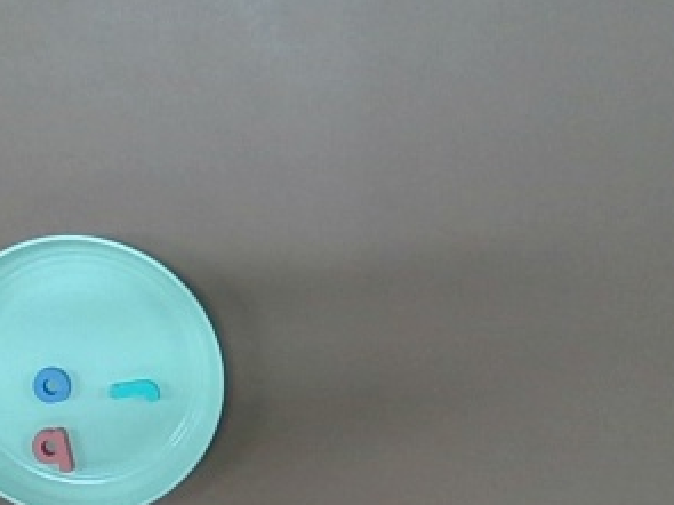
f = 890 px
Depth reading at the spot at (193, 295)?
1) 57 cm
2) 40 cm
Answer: 1
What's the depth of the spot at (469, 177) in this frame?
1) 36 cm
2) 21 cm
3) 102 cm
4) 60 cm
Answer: 4
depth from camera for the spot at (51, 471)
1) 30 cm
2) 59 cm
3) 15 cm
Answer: 2
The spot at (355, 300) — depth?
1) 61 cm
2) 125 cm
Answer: 1
